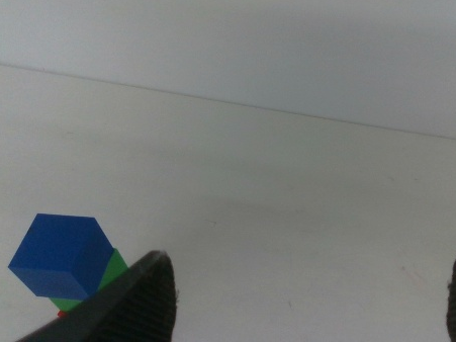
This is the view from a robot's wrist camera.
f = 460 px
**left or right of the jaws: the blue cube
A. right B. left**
B. left

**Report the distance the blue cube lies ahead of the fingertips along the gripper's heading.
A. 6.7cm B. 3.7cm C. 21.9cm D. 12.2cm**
C. 21.9cm

